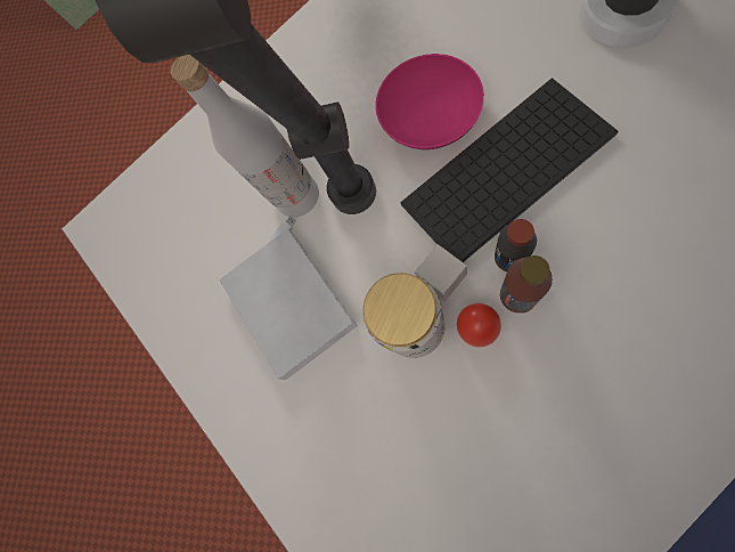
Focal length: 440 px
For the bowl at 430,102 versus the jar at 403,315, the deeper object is the bowl.
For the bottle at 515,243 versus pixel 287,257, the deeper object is pixel 287,257.
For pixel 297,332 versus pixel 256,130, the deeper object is pixel 297,332.
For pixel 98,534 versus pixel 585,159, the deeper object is pixel 98,534.
